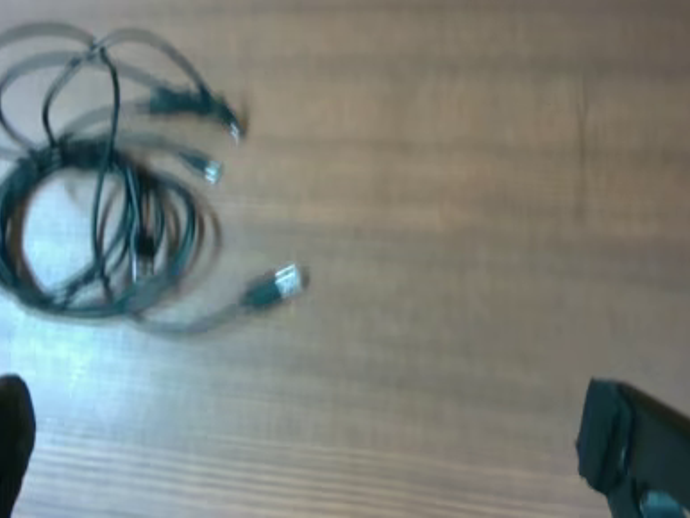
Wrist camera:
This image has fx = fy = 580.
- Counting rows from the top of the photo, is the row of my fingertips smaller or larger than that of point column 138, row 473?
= smaller
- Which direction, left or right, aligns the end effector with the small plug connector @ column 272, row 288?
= left
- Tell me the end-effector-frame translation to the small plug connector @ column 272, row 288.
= 0.025 meters left; 0.109 meters down; 0.198 meters forward
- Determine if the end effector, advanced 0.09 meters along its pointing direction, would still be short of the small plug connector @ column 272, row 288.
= yes
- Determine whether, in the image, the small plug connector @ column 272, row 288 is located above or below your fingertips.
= above
